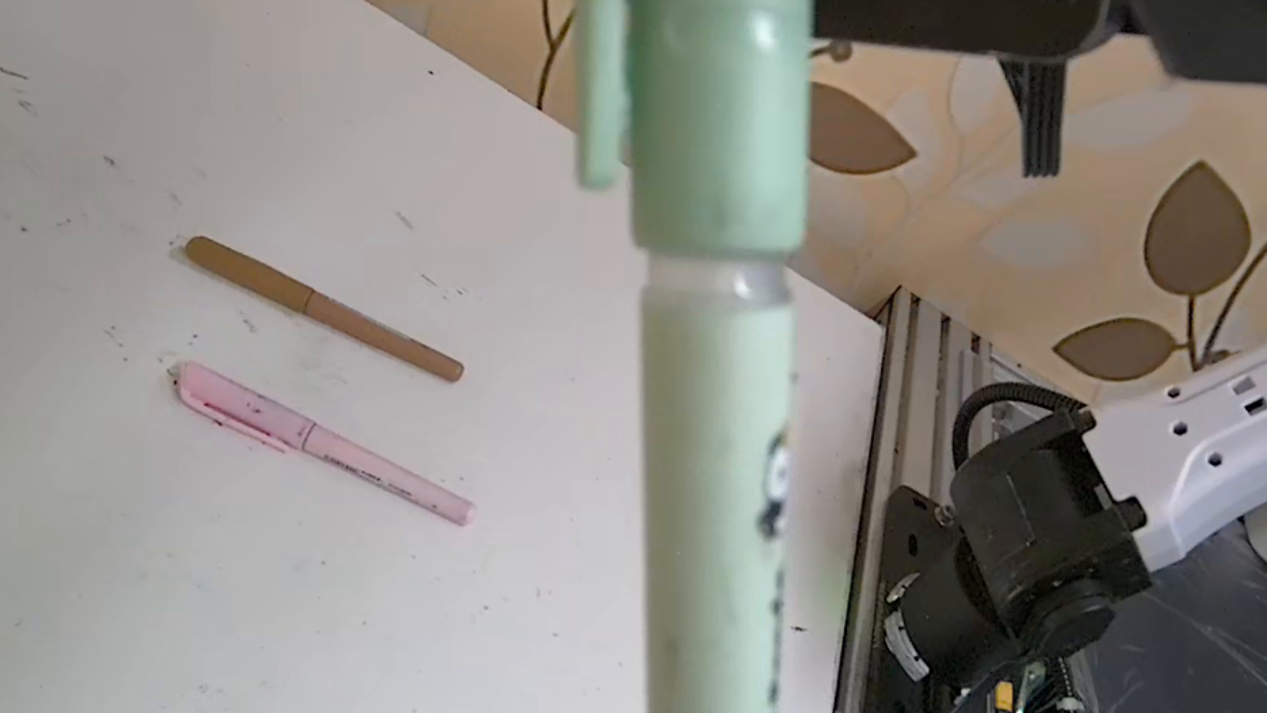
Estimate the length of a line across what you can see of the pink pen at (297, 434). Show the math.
Real size ≈ 13.8 cm
Opposite edges: (174, 376), (470, 517)
Apparent size = √((470 - 174)² + (517 - 376)²) = 328 px
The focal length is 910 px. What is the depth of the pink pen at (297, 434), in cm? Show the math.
Depth = focal length · real size / apparent size = 910 · 13.8 / 328 = 38.3 cm
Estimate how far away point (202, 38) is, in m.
0.53
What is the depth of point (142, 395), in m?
0.39
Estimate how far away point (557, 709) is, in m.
0.39
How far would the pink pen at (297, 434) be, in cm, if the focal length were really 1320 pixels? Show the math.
Depth = focal length · real size / apparent size = 1320 · 13.8 / 328 = 55.5 cm
